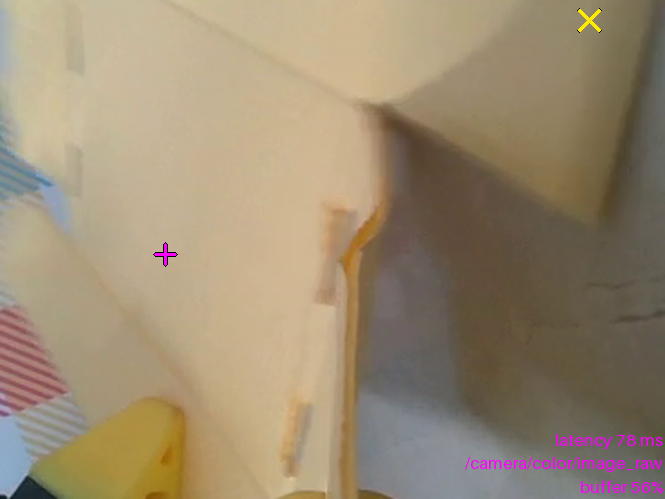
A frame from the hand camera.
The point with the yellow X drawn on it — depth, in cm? 7.8
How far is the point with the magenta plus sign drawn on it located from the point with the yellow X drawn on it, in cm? 14.8
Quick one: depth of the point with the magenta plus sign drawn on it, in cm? 20.2
